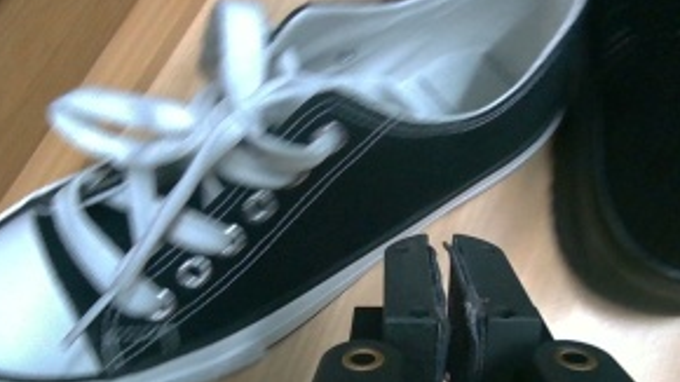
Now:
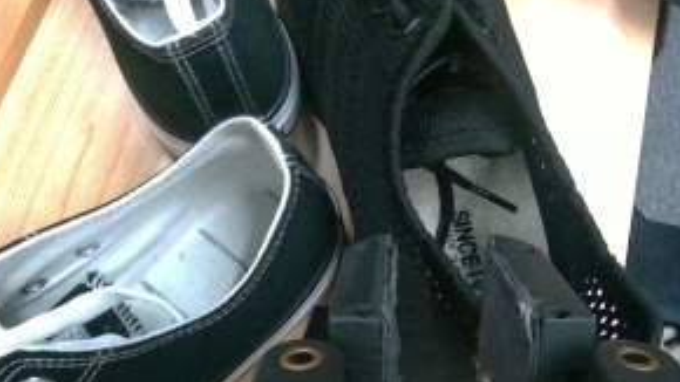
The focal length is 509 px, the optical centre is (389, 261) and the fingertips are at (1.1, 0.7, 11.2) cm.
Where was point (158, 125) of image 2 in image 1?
out of view
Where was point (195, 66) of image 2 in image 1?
out of view
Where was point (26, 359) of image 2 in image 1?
[336, 103]
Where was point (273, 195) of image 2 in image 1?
[496, 66]
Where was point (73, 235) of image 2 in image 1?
[357, 26]
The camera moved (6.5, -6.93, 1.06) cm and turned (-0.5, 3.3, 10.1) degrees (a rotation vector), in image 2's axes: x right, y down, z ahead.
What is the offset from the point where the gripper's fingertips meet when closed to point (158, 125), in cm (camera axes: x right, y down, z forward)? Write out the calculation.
In image 1: out of view, so can't triangulate
Estimated depth ≈ 19.1 cm
Right of the camera = (x − centre x) × depth / focal length = (158 − 389) × 19.1 / 509 = -8.7 cm
Down from the camera = (y − centre y) × depth / focal length = (125 − 261) × 19.1 / 509 = -5.1 cm
Offset = (right, down, depth) − fingertips = (-8.7, -5.1, 19.1) − (1.1, 0.7, 11.2) = (-9.8, -5.8, 7.9) cm
Between the fingers? no
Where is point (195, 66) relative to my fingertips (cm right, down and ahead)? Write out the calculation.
In image 1: out of view, so can't triangulate
Estimated depth ≈ 16.0 cm
Right of the camera = (x − centre x) × depth / focal length = (195 − 389) × 16.0 / 509 = -6.1 cm
Down from the camera = (y − centre y) × depth / focal length = (66 − 261) × 16.0 / 509 = -6.1 cm
Offset = (right, down, depth) − fingertips = (-6.1, -6.1, 16.0) − (1.1, 0.7, 11.2) = (-7.2, -6.8, 4.8) cm
Between the fingers? no
